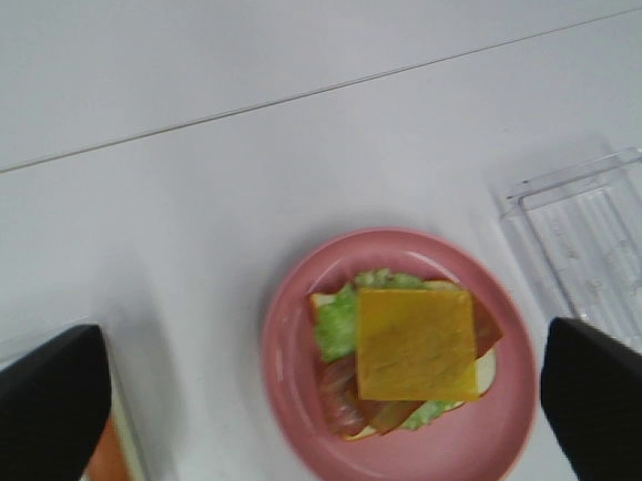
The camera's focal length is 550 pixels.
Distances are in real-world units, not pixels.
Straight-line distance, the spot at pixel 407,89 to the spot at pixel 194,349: 0.30 metres.
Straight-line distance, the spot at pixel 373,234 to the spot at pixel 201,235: 0.14 metres.
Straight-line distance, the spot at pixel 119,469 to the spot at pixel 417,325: 0.22 metres.
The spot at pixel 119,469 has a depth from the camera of 0.28 metres.
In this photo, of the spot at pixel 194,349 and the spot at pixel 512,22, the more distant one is the spot at pixel 512,22.
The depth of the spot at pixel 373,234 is 0.43 metres.
